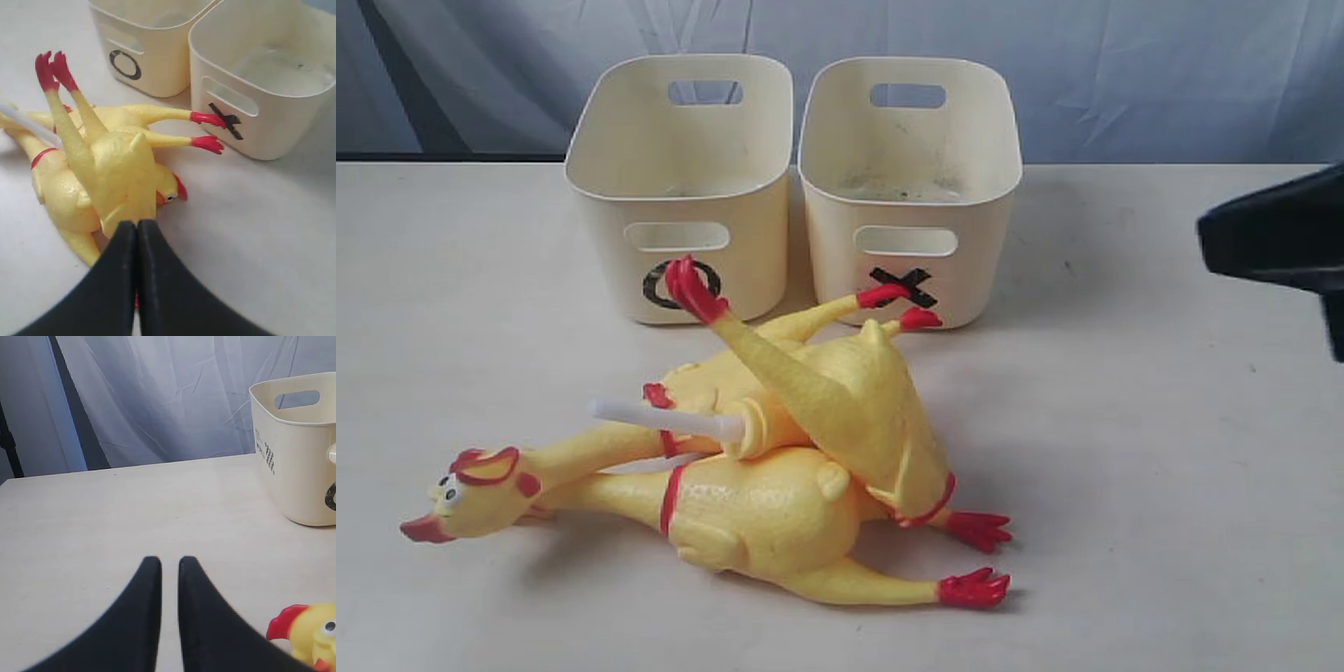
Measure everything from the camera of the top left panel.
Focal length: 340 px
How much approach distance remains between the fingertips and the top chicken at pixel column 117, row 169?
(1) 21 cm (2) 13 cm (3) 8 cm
(1)

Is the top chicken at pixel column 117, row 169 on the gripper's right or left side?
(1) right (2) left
(2)

